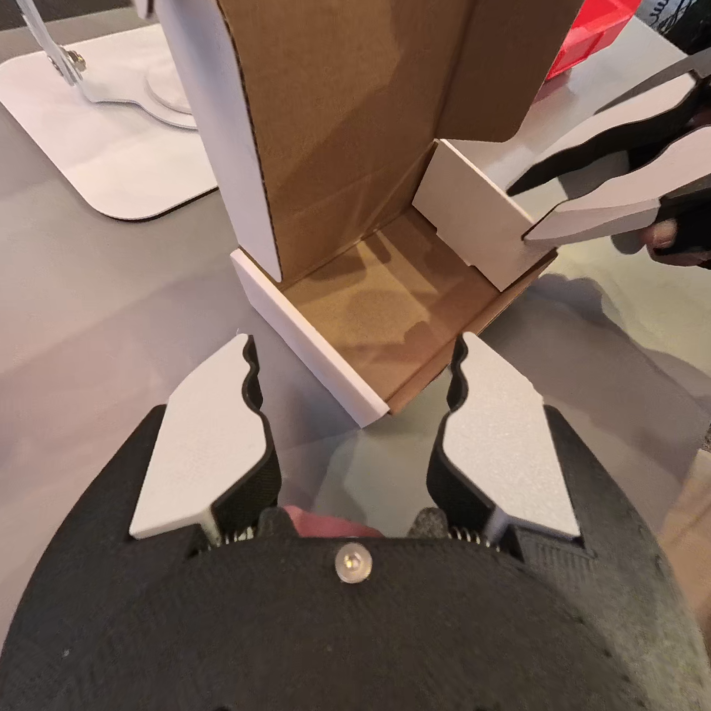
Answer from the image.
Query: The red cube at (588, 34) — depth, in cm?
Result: 28.1 cm
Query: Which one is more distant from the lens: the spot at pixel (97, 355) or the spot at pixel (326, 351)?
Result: the spot at pixel (97, 355)
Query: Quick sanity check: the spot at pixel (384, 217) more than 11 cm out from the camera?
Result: yep
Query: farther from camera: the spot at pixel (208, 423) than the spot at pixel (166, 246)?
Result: nope
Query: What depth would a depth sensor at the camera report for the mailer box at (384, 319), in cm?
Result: 20.2 cm
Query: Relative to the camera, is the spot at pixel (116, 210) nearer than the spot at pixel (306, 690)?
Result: nope
